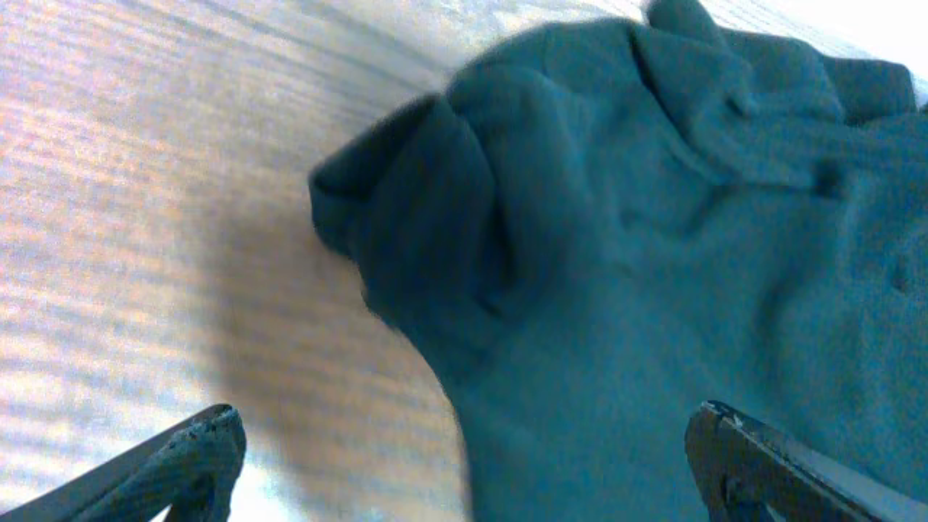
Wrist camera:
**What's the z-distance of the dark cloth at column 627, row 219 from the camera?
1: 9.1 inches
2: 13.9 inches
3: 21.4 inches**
1

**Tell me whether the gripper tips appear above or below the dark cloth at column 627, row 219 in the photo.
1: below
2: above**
1

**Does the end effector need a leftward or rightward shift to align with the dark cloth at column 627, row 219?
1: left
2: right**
2

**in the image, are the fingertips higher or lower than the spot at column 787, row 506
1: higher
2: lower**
1

